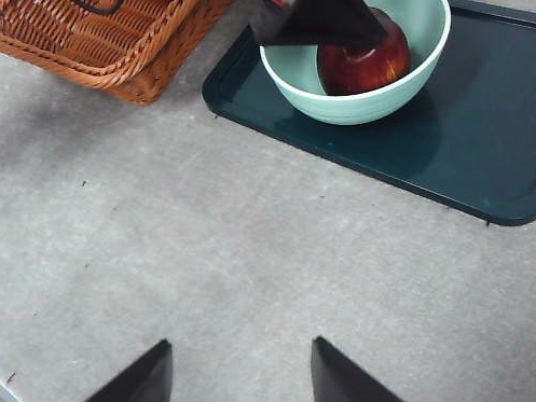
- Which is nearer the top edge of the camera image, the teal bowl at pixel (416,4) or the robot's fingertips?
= the teal bowl at pixel (416,4)
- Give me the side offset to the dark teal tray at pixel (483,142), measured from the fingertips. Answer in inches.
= 6.2 to the right
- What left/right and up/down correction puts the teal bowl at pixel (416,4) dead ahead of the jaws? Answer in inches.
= 4.6 to the right / 3.9 up
